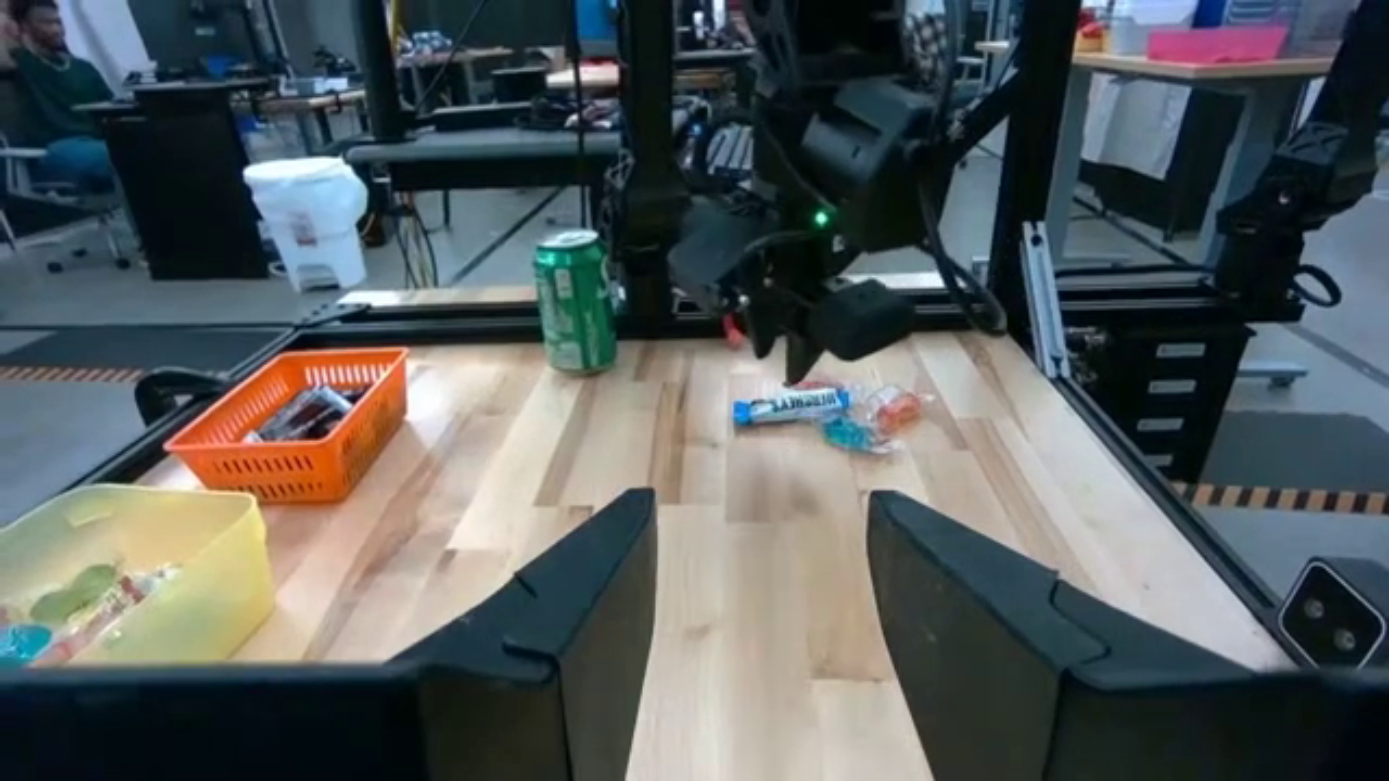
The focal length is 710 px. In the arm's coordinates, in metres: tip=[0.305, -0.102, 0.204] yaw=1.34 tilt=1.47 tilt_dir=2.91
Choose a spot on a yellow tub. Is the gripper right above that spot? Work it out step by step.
Yellow tub: at (142, 528)
Where the gripper would land: below the image
Offset right in the image ≈ -0.334 m
Offset up in the image ≈ 0.239 m
Image right, in the arm's axes = (cos(yaw), sin(yaw)) = (cos(1.34), sin(1.34)) = (0.229, 0.973)
Image up, in the arm's axes = (-sin(yaw), cos(yaw)) = (-0.973, 0.229)
Move = offset right * image right + offset up * image up = -0.334 * (0.229, 0.973) + 0.239 * (-0.973, 0.229) = (-0.309, -0.270) m
Goal = tip + move = (0.305, -0.102) + (-0.309, -0.270) = (-0.004, -0.372) m
Length of the move = sqrt((-0.309)^2 + (-0.270)^2) = 0.410 m
Lined up (within 0.02 m)? 0.410 >= 0.02, so no
